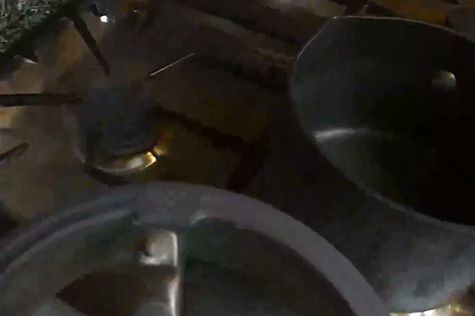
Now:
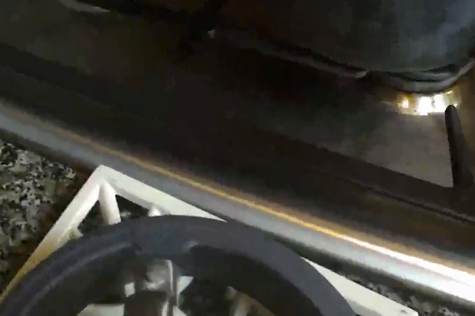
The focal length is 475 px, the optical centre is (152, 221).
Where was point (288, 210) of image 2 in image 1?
out of view
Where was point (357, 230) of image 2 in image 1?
out of view
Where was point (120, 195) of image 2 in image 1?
out of view
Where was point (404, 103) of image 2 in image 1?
out of view
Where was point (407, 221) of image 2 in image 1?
out of view
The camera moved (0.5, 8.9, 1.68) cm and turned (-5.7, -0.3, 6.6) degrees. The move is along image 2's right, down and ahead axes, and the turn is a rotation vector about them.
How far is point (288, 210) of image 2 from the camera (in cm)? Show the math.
In image 1: out of view, so can't triangulate
Depth ≈ 24.8 cm
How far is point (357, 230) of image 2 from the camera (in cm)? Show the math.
In image 1: out of view, so can't triangulate
Depth ≈ 23.8 cm
